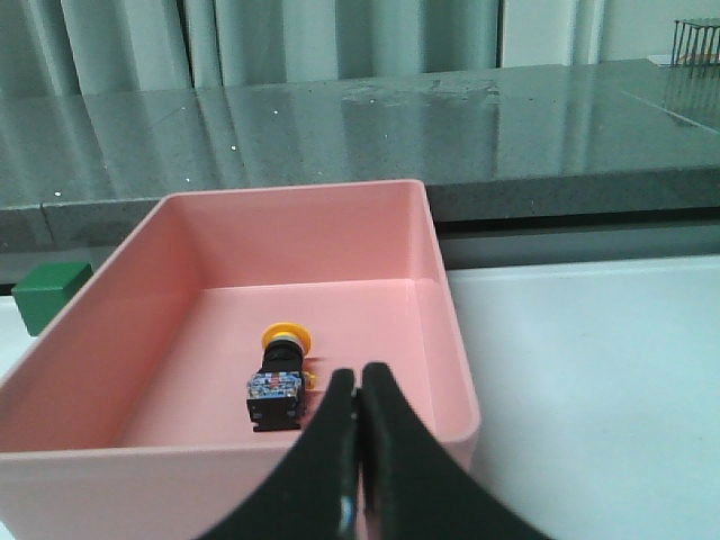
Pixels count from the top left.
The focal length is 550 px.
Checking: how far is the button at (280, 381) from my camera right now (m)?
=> Roughly 0.367 m
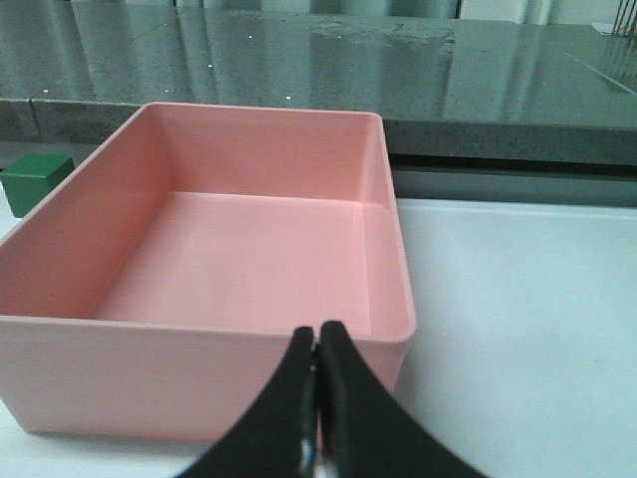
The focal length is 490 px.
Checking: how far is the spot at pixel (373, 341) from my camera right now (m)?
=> Roughly 0.229 m
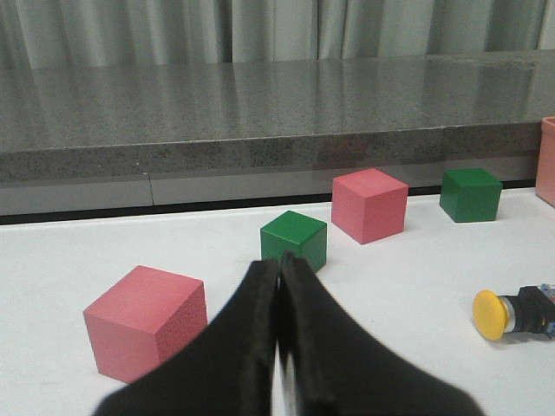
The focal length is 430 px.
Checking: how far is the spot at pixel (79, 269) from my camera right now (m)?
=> Roughly 0.437 m
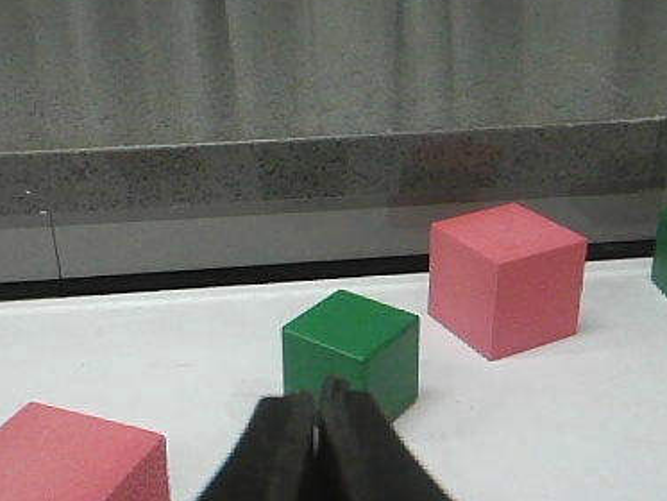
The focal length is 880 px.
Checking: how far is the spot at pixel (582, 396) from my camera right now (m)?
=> Roughly 0.441 m
